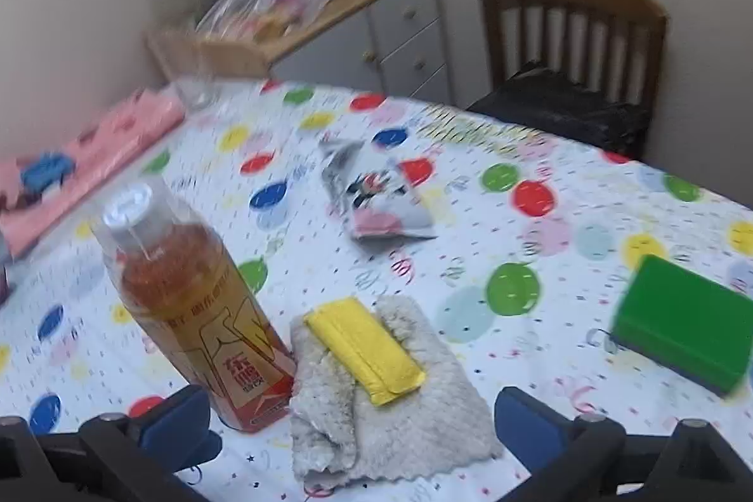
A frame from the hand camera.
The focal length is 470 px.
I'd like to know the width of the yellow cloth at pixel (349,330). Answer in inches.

1.4 in

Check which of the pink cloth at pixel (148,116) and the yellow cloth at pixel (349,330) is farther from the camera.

the pink cloth

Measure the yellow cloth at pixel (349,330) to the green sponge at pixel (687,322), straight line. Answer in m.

0.226 m

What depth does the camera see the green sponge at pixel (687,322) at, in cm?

25.0 cm

